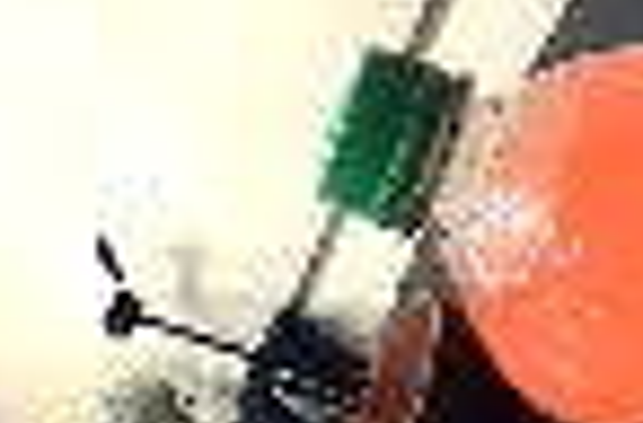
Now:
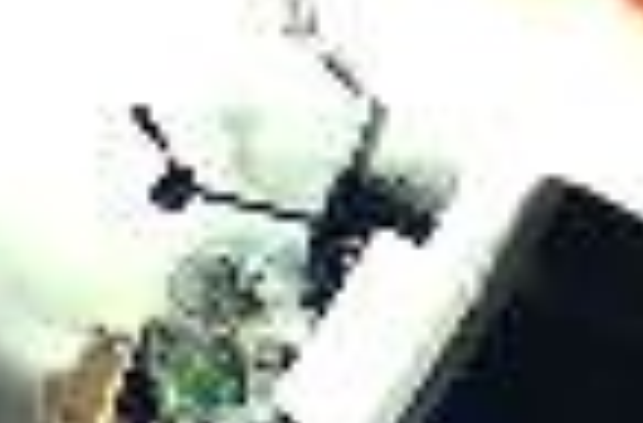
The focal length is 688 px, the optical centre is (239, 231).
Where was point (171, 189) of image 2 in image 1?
[119, 315]
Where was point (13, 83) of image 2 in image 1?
out of view
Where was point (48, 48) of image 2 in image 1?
[17, 170]
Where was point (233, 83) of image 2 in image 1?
[188, 221]
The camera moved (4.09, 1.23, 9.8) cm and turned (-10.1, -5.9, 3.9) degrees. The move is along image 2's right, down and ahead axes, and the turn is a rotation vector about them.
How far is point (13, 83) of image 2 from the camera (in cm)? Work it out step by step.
Match in image 1: out of view, so can't triangulate
Estimated depth ≈ 150.8 cm
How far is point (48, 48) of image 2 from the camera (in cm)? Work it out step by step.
Match in image 1: (17, 170)
Lens distortion: too large to triangulate
Estimated depth ≈ 134.1 cm
